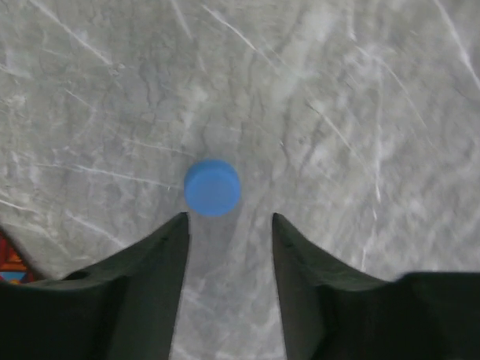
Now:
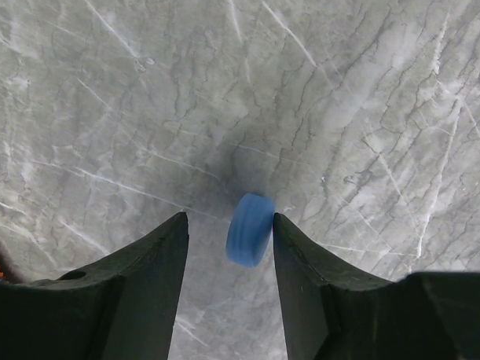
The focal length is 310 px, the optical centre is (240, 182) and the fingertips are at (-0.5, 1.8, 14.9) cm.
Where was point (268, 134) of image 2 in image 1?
[228, 112]
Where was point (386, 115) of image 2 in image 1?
[321, 81]
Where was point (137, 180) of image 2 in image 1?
[126, 168]
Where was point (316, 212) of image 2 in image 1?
[282, 173]
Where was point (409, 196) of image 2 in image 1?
[358, 148]
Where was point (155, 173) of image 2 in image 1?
[141, 159]
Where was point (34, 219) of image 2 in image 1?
[45, 216]
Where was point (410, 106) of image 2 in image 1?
[339, 70]
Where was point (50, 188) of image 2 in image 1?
[55, 186]
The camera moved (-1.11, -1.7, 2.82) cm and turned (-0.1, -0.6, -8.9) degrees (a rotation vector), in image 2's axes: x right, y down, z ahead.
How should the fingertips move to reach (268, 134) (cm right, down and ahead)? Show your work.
In image 1: (228, 112)
Lens distortion: small
Corrected for the turn = (228, 112) rotated by (0.1, 0.6, 8.9) degrees = (242, 111)
Disparity in x = 242 - 268 = -26 px
Pixels from centre = 242 - 240 = 2 px
Depth = (focal length * move right - pixels from centre * move ahead) / disparity = (310 * (-1.11) - 2 * 2.82) / (-26) = (-344.1 - 5.64) / (-26) = -349.74 / (-26) = 13.5 cm
Right of the camera = (x - centre x) * depth / focal length = (268 - 240) * 13.5 / 310 = 1.2 cm
Down from the camera = (y - centre y) * depth / focal length = (134 - 182) * 13.5 / 310 = -2.1 cm
From the fingertips = (right, down, depth) - fingertips = (1.2, -2.1, 13.5) - (-0.5, 1.8, 14.9) = (1.7, -3.9, -1.4) cm
Would closing now pinch that exact spot? no
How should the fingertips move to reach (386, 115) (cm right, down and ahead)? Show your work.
In image 1: (321, 81)
Lens distortion: small
Corrected for the turn = (321, 81) rotated by (0.1, 0.6, 8.9) degrees = (339, 94)
Disparity in x = 339 - 386 = -47 px
Pixels from centre = 339 - 240 = 99 px
Depth = (focal length * move right - pixels from centre * move ahead) / disparity = (310 * (-1.11) - 99 * 2.82) / (-47) = (-344.1 - 279.18) / (-47) = -623.28 / (-47) = 13.3 cm
Right of the camera = (x - centre x) * depth / focal length = (386 - 240) * 13.3 / 310 = 6.3 cm
Down from the camera = (y - centre y) * depth / focal length = (115 - 182) * 13.3 / 310 = -2.9 cm
From the fingertips = (right, down, depth) - fingertips = (6.3, -2.9, 13.3) - (-0.5, 1.8, 14.9) = (6.8, -4.7, -1.6) cm
Would closing now pinch that exact spot? no
